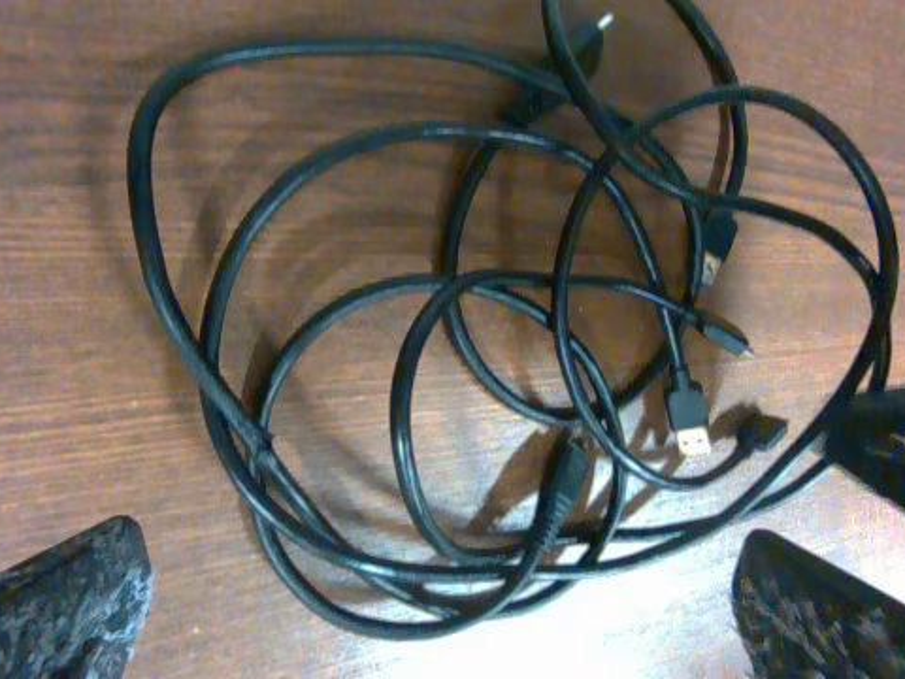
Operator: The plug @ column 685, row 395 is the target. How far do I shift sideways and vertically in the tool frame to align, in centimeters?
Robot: Right: 9.5 cm / down: 5.7 cm
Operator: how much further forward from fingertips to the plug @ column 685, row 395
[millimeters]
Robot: Approximately 143 mm
